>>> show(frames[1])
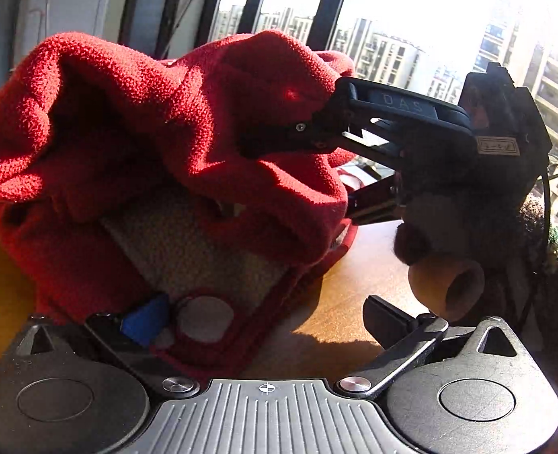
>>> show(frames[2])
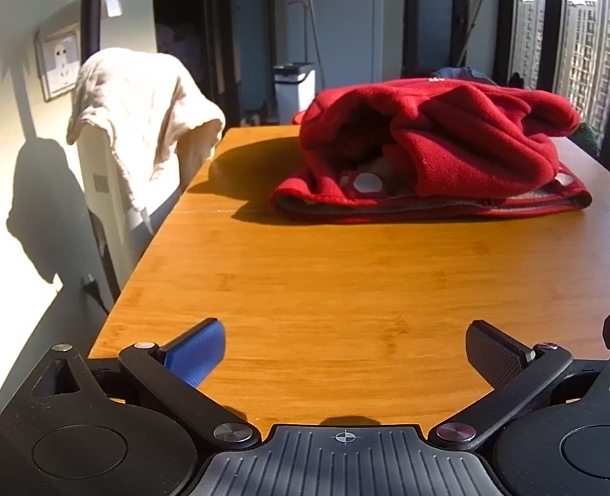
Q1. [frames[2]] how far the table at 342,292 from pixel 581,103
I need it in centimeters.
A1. approx. 170 centimetres

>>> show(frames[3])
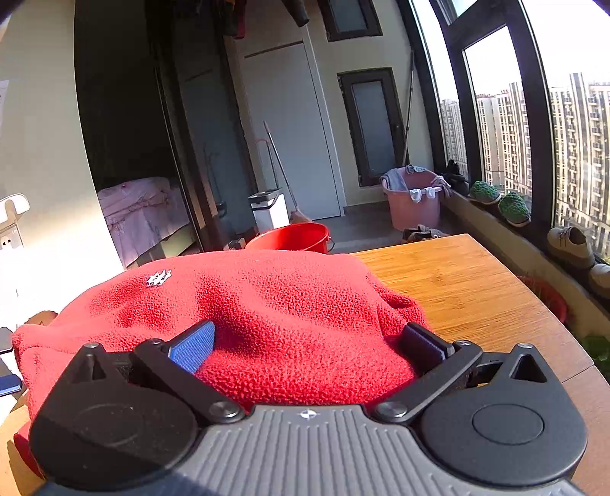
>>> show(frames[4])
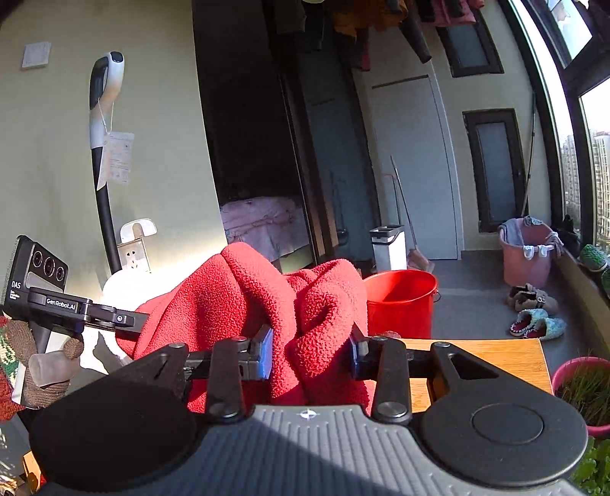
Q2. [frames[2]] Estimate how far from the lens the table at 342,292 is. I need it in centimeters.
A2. approx. 27 centimetres

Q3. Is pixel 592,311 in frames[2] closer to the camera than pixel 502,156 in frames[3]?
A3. yes

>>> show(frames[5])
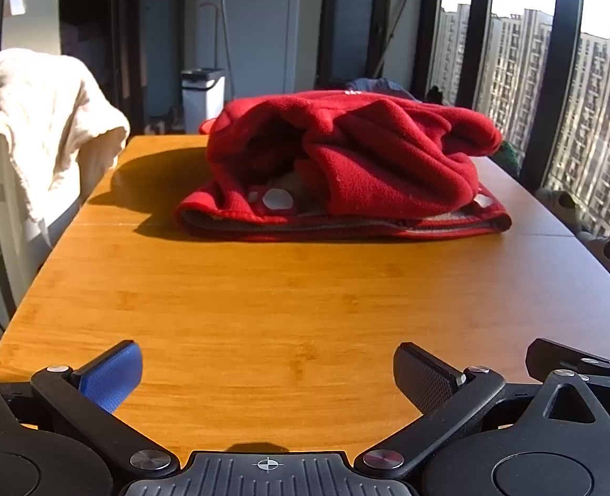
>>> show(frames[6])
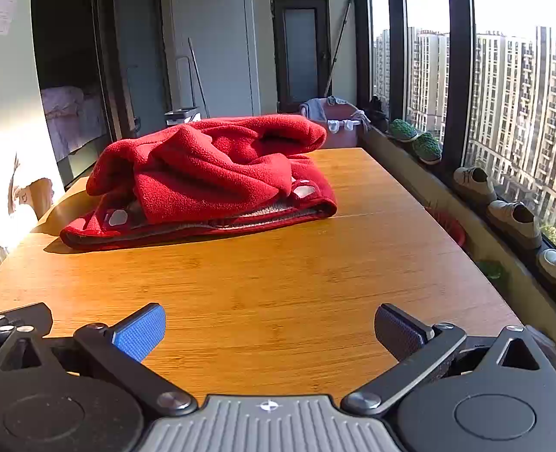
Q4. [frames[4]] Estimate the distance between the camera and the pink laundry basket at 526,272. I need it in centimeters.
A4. approx. 129 centimetres

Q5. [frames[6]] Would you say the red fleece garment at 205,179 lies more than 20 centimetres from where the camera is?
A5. yes

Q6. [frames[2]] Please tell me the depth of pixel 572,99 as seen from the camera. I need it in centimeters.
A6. approx. 134 centimetres

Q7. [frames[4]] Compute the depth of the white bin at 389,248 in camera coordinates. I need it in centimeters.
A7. approx. 179 centimetres

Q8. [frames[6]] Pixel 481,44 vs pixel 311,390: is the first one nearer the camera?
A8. no

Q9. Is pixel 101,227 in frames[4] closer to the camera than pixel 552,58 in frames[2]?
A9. yes

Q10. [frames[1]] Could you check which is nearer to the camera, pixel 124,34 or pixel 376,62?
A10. pixel 376,62

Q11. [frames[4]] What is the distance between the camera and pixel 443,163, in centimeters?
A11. approx. 192 centimetres

